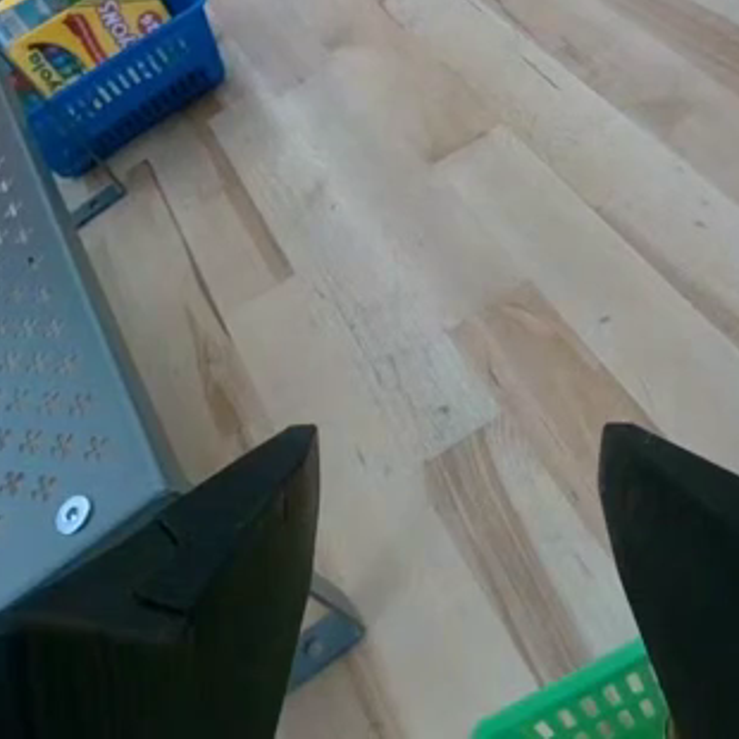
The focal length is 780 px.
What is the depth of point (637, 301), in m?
0.317
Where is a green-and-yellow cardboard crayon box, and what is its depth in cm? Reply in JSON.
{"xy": [118, 13], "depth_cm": 47.4}
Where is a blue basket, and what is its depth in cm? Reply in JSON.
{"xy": [165, 70], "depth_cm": 46.9}
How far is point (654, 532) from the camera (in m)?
0.089
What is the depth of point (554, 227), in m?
0.351
